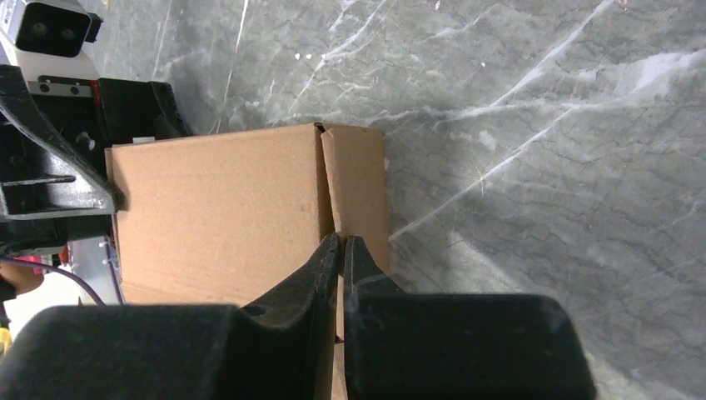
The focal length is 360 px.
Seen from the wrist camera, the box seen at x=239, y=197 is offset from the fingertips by 0.053 m to the left.
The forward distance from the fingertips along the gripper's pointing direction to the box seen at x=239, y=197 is 0.032 m.
